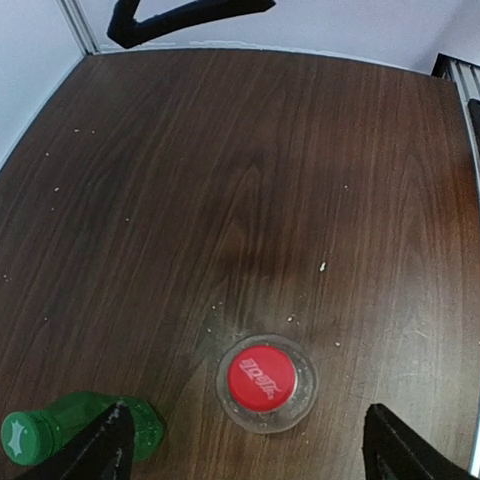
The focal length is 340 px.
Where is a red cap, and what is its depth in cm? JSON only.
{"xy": [261, 374], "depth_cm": 13.6}
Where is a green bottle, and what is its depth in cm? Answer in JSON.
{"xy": [32, 435], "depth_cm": 13.0}
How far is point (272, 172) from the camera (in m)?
0.379
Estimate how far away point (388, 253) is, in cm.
32.2
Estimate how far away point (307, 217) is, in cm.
34.9
